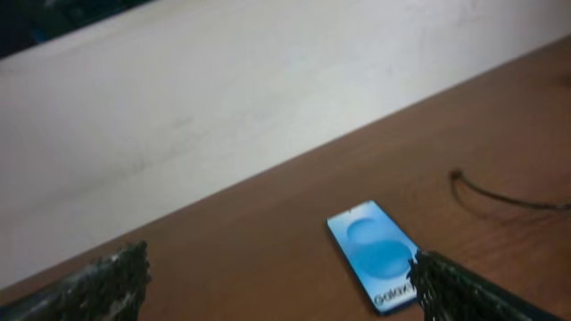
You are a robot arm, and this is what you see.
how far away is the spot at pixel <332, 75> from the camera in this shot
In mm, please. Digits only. 615
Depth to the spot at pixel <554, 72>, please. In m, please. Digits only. 0.567
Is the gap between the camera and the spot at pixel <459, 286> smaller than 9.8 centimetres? yes
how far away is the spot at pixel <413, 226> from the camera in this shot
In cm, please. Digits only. 35.2
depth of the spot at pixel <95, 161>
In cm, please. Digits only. 57.2
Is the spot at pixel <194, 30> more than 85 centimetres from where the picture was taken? no
